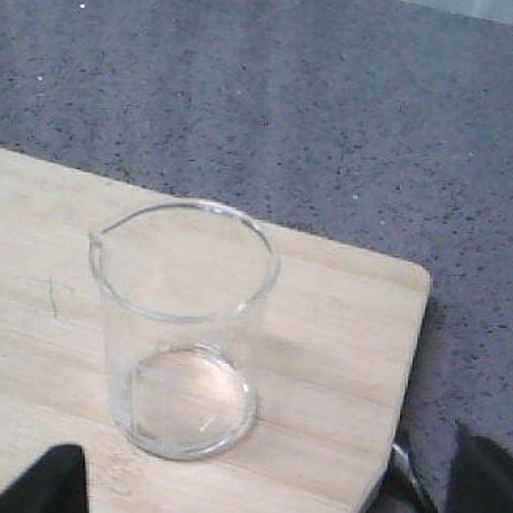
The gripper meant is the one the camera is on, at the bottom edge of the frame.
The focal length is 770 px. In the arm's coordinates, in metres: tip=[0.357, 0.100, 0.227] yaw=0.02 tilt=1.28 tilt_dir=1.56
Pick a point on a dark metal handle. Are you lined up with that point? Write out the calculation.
Dark metal handle: pixel (414, 491)
Going straight down, the gripper lands: below the image
Gap right in the image ≈ 0.048 m
Gap up in the image ≈ 0.073 m
Image right, in the arm's axes = (cos(yaw), sin(yaw)) = (cos(0.02), sin(0.02)) = (1.000, 0.020)
Image up, in the arm's axes = (-sin(yaw), cos(yaw)) = (-0.020, 1.000)
Move = gap right × image right + gap up × image up = 0.048 × (1.000, 0.020) + 0.073 × (-0.020, 1.000) = (0.047, 0.074) m
Goal = tip + move = (0.357, 0.100) + (0.047, 0.074) = (0.404, 0.174) m
Length of the move = √(0.047² + 0.074²) = 0.088 m
Lined up (within 0.02 m)? 0.088 ≥ 0.02, so no
